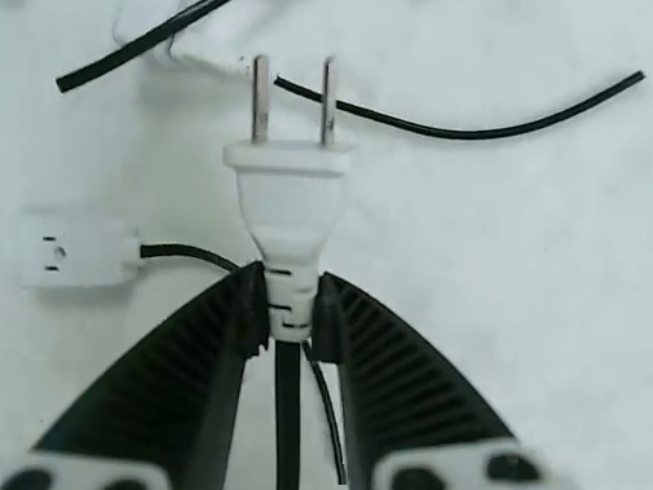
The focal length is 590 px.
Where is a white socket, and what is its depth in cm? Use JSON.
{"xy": [74, 254], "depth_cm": 25.6}
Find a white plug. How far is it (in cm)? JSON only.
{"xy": [286, 182], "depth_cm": 11.9}
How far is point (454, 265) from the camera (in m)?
0.208
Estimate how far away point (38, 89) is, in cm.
28.7
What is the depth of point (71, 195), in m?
0.278
